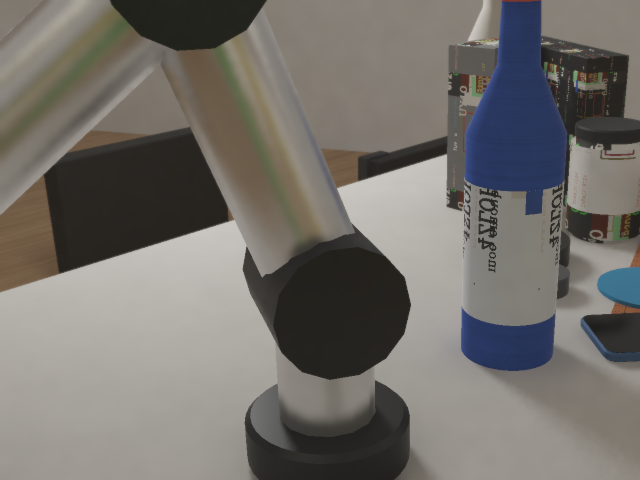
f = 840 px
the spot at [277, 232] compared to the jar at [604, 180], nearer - The spot at [277, 232]
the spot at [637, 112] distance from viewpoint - 132.6 in
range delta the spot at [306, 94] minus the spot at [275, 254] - 137.8 in
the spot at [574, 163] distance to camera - 36.4 in
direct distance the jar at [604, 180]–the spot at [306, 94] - 124.9 in
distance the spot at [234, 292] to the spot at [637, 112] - 115.1 in
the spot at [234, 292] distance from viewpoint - 33.2 in
